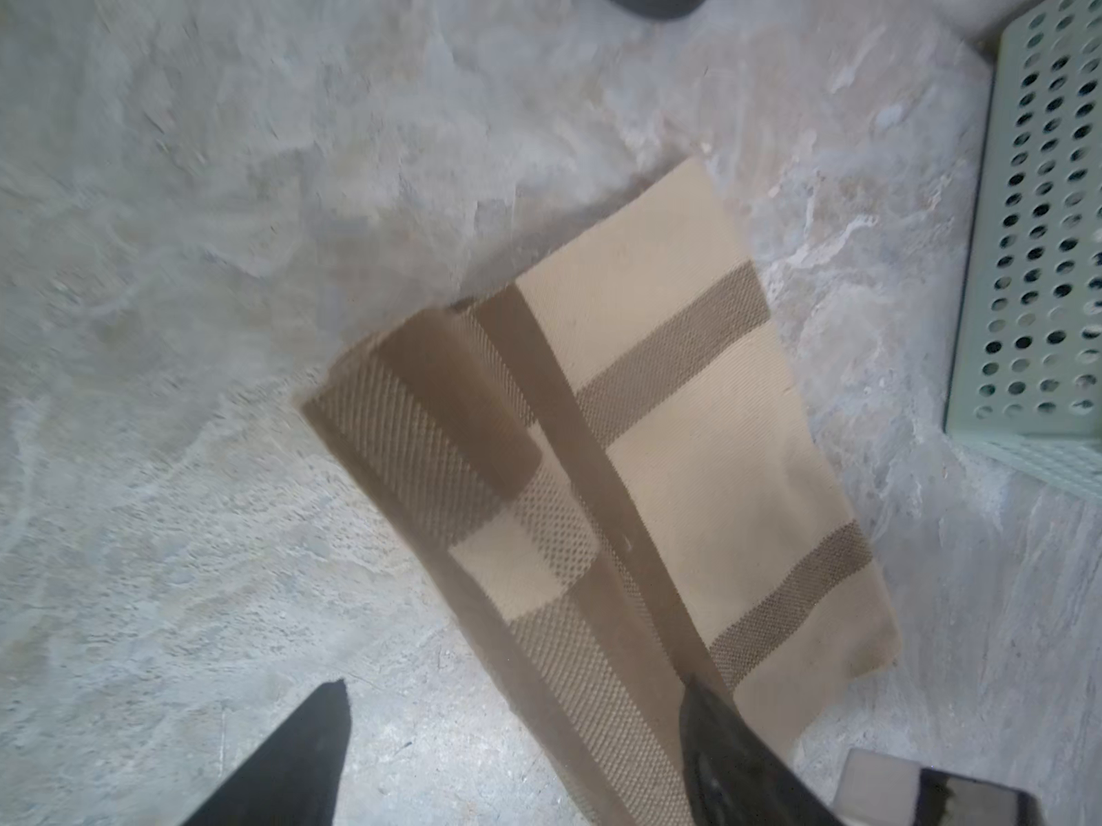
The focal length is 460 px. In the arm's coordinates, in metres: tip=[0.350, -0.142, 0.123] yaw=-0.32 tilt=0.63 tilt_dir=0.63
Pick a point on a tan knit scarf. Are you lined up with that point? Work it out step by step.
Tan knit scarf: pixel (569, 431)
Going straight down, the gripper lands at: (431, 575)
Offset right in the image ≈ 0.067 m
Offset up in the image ≈ 0.052 m
Image right, in the arm's axes = (cos(yaw), sin(yaw)) = (cos(-0.32), sin(-0.32)) = (0.949, -0.315)
Image up, in the arm's axes = (-sin(yaw), cos(yaw)) = (0.315, 0.949)
Move = offset right × image right + offset up × image up = 0.067 × (0.949, -0.315) + 0.052 × (0.315, 0.949) = (0.080, 0.028) m
New position = tip + move = (0.350, -0.142) + (0.080, 0.028) = (0.430, -0.114) m
Length of the move = √(0.080² + 0.028²) = 0.085 m
Lined up (within 0.02 m)? 0.085 ≥ 0.02, so no
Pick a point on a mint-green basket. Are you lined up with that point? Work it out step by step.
Mint-green basket: pixel (1038, 411)
Going straight down, the gripper lands at: (431, 575)
Offset right in the image ≈ 0.375 m
Offset up in the image ≈ 0.065 m
Image right, in the arm's axes = (cos(yaw), sin(yaw)) = (cos(-0.32), sin(-0.32)) = (0.949, -0.315)
Image up, in the arm's axes = (-sin(yaw), cos(yaw)) = (0.315, 0.949)
Move = offset right × image right + offset up × image up = 0.375 × (0.949, -0.315) + 0.065 × (0.315, 0.949) = (0.376, -0.056) m
New position = tip + move = (0.350, -0.142) + (0.376, -0.056) = (0.726, -0.198) m
Length of the move = √(0.376² + (-0.056)²) = 0.380 m
Lined up (within 0.02 m)? 0.380 ≥ 0.02, so no
